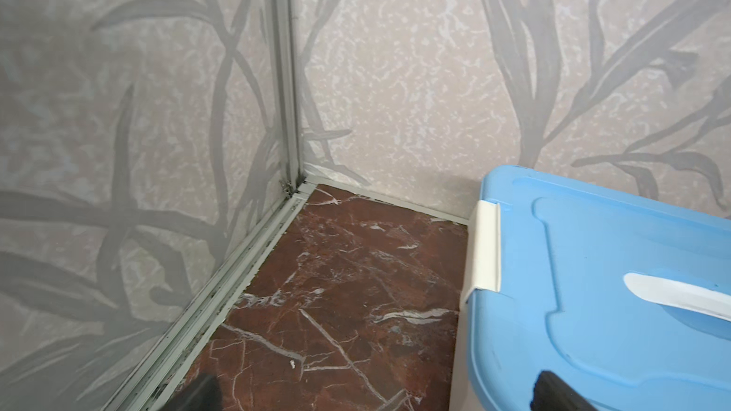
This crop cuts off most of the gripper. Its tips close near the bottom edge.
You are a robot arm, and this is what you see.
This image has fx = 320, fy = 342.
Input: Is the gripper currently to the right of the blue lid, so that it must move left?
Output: no
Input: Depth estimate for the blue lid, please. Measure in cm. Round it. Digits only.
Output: 18
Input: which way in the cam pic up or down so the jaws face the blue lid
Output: down
